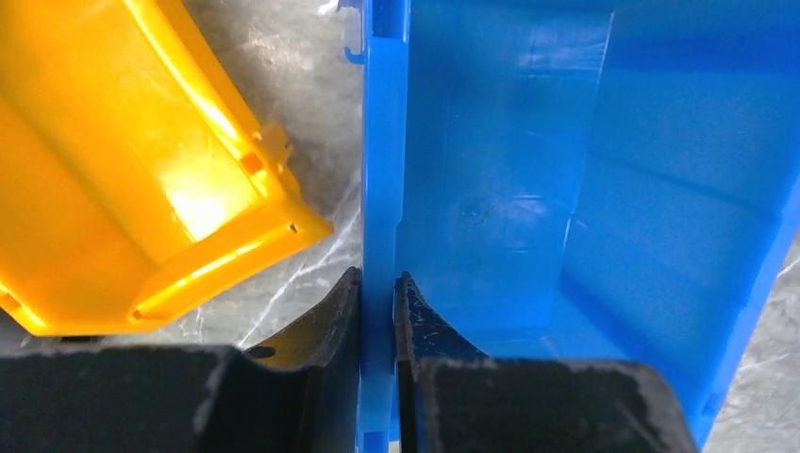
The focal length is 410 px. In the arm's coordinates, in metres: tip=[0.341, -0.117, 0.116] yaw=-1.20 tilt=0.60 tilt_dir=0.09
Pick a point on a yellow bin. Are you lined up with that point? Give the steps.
Yellow bin: pixel (154, 208)
Spot straight below the gripper: (382, 276)
Offset right in the image: about -0.115 m
Offset up in the image: about 0.002 m
Image right, in the arm's axes = (cos(yaw), sin(yaw)) = (cos(-1.20), sin(-1.20)) = (0.362, -0.932)
Image up, in the arm's axes = (-sin(yaw), cos(yaw)) = (0.932, 0.362)
Move = offset right * image right + offset up * image up = -0.115 * (0.362, -0.932) + 0.002 * (0.932, 0.362) = (-0.040, 0.108) m
New position = tip + move = (0.341, -0.117) + (-0.040, 0.108) = (0.301, -0.009) m
Length of the move = sqrt((-0.040)^2 + 0.108^2) = 0.115 m
Lined up (within 0.02 m)? 0.115 >= 0.02, so no
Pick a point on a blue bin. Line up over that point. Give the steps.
Blue bin: pixel (581, 123)
Spot straight below the gripper: (382, 276)
Offset right in the image: about 0.124 m
Offset up in the image: about 0.048 m
Image right, in the arm's axes = (cos(yaw), sin(yaw)) = (cos(-1.20), sin(-1.20)) = (0.362, -0.932)
Image up, in the arm's axes = (-sin(yaw), cos(yaw)) = (0.932, 0.362)
Move = offset right * image right + offset up * image up = 0.124 * (0.362, -0.932) + 0.048 * (0.932, 0.362) = (0.090, -0.098) m
New position = tip + move = (0.341, -0.117) + (0.090, -0.098) = (0.431, -0.215) m
Length of the move = sqrt(0.090^2 + (-0.098)^2) = 0.133 m
Lined up before moving (within 0.02 m)? 0.133 >= 0.02, so no
